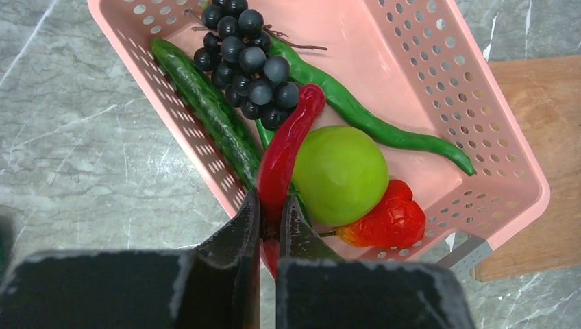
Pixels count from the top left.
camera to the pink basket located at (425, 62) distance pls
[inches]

10.0 in

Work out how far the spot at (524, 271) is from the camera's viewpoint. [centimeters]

30.4 cm

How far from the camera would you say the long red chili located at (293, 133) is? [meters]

0.121 m

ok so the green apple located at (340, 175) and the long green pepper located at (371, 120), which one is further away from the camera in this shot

The long green pepper

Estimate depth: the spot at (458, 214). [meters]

0.263 m

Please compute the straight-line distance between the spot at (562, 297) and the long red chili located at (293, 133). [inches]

15.8 in

